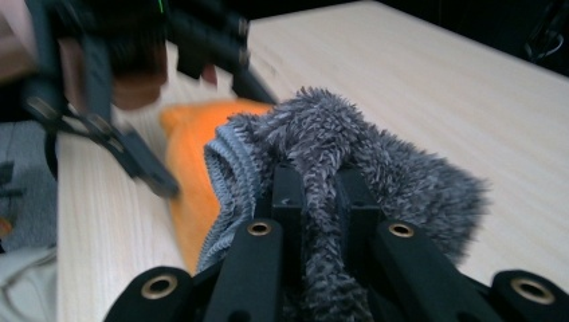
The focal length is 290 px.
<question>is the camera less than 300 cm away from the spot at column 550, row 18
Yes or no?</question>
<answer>yes</answer>
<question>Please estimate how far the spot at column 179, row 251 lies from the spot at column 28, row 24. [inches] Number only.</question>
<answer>6.2</answer>
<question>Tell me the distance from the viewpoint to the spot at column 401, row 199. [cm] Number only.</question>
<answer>9.8</answer>
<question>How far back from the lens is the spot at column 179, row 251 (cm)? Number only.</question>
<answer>21.0</answer>
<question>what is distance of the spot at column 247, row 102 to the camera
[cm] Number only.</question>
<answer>18.7</answer>
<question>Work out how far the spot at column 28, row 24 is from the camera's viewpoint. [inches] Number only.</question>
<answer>5.5</answer>
